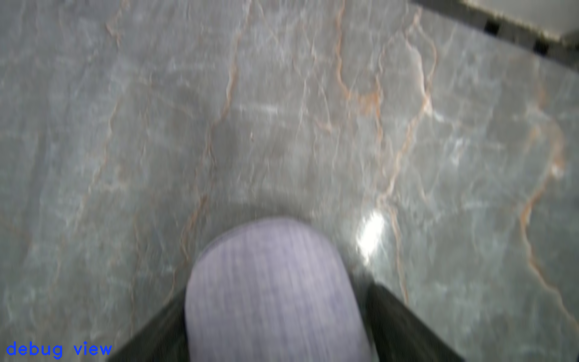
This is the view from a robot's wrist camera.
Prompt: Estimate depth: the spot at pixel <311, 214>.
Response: 98 millimeters

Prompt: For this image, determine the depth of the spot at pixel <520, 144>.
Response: 97 millimeters

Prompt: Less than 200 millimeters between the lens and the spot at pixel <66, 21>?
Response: yes

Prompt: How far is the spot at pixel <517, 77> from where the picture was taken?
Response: 98 millimeters

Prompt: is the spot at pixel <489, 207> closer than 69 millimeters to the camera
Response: no

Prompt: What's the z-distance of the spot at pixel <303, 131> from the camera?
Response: 100 millimeters

